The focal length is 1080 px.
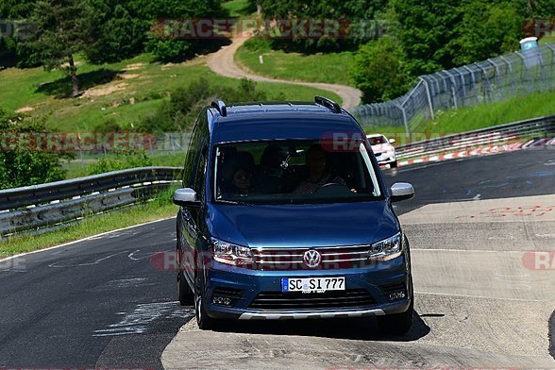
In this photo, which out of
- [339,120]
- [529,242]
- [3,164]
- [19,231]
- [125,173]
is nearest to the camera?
[339,120]

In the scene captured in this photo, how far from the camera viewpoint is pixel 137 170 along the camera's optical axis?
28.6 metres

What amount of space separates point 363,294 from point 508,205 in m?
11.5

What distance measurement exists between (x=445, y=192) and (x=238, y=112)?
13922 mm

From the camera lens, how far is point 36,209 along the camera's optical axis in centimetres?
2114

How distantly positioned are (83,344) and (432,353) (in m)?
2.82

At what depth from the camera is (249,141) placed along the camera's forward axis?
9985 millimetres

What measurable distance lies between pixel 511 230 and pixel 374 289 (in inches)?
317

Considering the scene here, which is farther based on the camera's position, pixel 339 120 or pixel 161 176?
pixel 161 176

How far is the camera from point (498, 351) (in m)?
8.73

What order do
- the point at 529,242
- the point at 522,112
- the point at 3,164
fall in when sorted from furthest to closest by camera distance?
the point at 522,112
the point at 3,164
the point at 529,242

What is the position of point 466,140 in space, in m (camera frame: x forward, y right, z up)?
(47.18, 8.26, 1.96)

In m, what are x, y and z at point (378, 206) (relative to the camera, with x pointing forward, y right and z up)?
(9.46, 0.89, -0.19)

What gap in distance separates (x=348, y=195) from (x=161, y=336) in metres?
2.09

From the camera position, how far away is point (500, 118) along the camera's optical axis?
53926 mm

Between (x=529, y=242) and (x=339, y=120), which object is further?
(x=529, y=242)

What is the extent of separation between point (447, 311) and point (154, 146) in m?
52.7

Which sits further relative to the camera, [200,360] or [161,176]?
[161,176]

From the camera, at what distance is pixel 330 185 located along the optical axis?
985 cm

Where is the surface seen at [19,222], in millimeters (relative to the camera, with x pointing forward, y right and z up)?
(20408, -4877, -704)

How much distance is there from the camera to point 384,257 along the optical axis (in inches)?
350

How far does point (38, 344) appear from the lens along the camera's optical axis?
9028 mm

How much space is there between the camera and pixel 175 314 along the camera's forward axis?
10.4 meters
